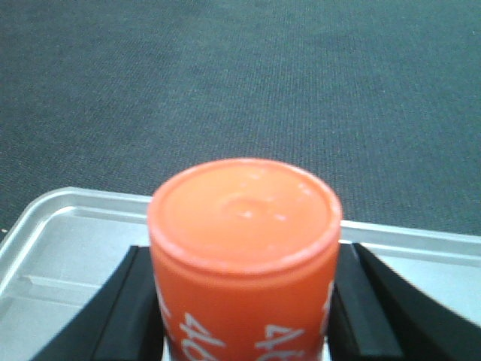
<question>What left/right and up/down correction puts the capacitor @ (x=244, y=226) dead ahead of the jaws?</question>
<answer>Right by 0.0 centimeters, up by 3.2 centimeters.</answer>
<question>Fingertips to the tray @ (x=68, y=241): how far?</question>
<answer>9.4 centimeters.</answer>
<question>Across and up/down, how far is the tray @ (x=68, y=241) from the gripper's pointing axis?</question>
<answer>Left by 7.8 centimeters, down by 2.2 centimeters.</answer>
